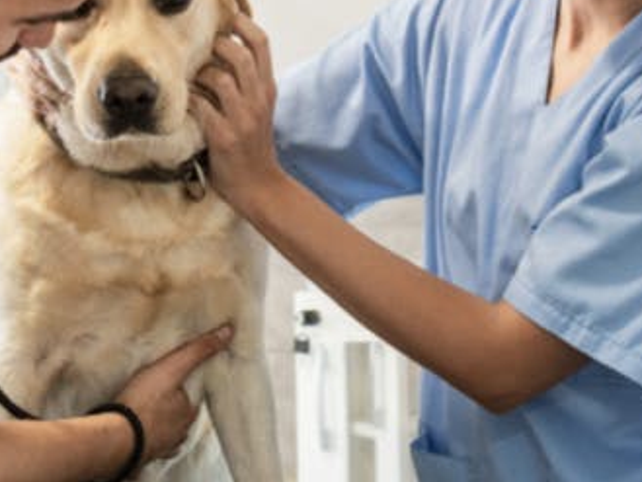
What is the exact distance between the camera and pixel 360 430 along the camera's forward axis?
3.07m

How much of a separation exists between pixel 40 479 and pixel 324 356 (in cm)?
201

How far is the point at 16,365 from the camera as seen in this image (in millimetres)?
1422

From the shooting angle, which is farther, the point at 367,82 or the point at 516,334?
the point at 367,82

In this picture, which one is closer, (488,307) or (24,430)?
(24,430)

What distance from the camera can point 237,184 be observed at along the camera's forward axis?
139 centimetres

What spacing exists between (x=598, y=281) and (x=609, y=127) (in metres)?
0.13

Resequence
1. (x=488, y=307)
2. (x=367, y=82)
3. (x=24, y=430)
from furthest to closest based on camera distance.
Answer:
(x=367, y=82) > (x=488, y=307) > (x=24, y=430)

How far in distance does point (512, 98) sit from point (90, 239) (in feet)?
1.27

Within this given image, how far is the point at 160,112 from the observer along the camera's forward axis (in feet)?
4.75

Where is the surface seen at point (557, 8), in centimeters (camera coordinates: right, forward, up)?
(20, 143, 20)

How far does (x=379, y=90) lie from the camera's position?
1.57 meters

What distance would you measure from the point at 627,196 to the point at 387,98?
1.14 feet

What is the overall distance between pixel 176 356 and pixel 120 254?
102 mm

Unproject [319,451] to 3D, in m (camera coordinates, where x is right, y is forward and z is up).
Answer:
(-0.01, 3.20, -0.41)

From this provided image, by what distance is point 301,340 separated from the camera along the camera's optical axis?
3192mm

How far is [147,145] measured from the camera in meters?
1.47

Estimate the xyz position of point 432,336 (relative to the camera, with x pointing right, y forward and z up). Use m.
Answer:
(0.09, 1.31, -0.07)

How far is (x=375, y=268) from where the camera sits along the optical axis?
1.32 metres

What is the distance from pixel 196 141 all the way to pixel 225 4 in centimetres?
15

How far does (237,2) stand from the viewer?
5.15 ft

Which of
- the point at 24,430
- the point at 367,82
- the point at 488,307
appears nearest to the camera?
the point at 24,430
